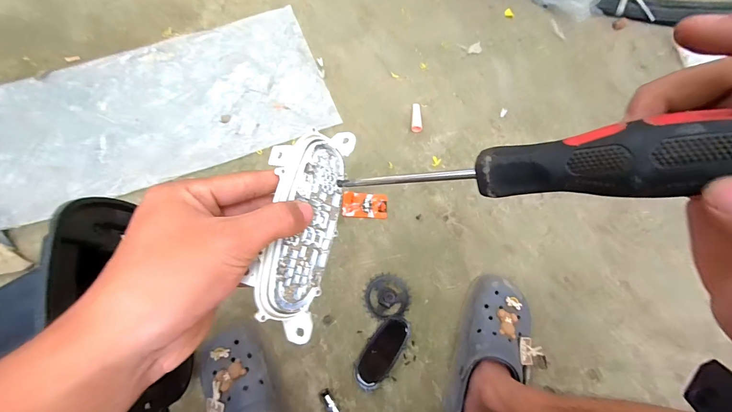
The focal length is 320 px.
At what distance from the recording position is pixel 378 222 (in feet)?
2.094

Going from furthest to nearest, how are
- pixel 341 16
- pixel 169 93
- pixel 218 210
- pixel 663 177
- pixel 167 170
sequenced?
pixel 341 16 > pixel 169 93 > pixel 167 170 > pixel 218 210 > pixel 663 177

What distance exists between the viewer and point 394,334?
0.577 m

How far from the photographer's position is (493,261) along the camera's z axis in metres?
0.624

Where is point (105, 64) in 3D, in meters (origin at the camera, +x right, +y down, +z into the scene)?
(-0.592, -0.320, 0.727)

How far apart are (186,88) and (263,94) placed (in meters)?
0.174

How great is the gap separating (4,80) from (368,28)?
0.820m

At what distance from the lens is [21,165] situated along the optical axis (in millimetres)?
644

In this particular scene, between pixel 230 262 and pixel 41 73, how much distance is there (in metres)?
0.918

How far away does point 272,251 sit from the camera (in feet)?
0.651

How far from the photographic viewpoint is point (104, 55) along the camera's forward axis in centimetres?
73.7

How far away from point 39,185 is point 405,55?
813mm

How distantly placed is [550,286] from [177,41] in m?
0.976

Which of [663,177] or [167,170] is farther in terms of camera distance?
[167,170]

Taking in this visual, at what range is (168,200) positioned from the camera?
6.60 inches

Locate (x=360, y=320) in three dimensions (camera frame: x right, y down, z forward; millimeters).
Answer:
(-9, 208, 582)

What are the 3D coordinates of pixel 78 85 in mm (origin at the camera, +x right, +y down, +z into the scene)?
(-631, -263, 703)

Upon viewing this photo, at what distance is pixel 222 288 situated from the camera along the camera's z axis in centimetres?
15.7

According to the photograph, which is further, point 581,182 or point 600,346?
point 600,346

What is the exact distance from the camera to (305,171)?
213 mm

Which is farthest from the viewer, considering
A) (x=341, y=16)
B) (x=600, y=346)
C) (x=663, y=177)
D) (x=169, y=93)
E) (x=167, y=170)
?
(x=341, y=16)

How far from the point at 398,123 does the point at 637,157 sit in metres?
0.613
